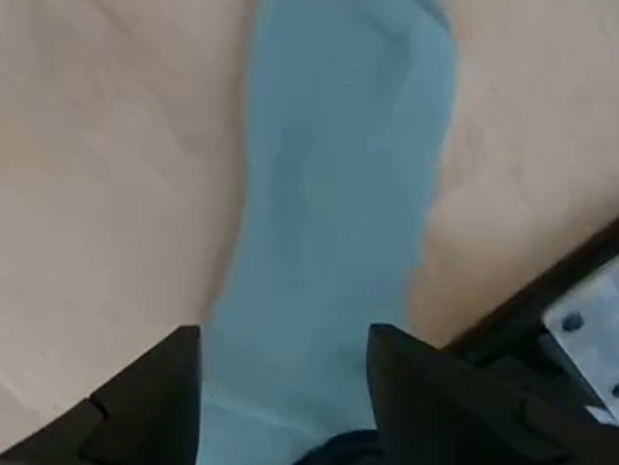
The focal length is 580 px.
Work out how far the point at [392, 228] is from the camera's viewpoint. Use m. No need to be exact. Roughly 0.26 m from the viewpoint.
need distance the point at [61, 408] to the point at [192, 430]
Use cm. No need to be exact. Close to 20 cm.
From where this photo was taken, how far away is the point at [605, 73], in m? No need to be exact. The camera is 0.26 m from the point at [605, 73].
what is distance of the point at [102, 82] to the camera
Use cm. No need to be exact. The depth is 21 cm.
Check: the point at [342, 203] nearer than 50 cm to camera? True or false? True
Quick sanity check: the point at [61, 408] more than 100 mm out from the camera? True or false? True
